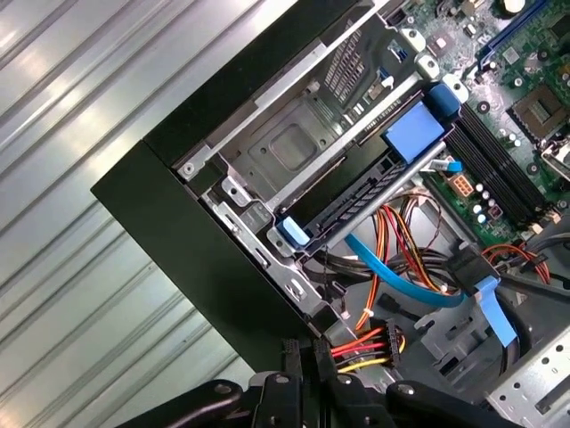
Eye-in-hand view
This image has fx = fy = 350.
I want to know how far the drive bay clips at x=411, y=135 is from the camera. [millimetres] I'd say 187 mm.
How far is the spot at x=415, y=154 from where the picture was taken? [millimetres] Estimated at 188 mm.
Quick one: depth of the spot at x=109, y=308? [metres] It's roughly 0.348 m from the lens.
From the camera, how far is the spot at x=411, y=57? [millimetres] About 191 mm from the camera.
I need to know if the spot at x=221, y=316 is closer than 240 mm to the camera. yes
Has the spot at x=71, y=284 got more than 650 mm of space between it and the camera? no
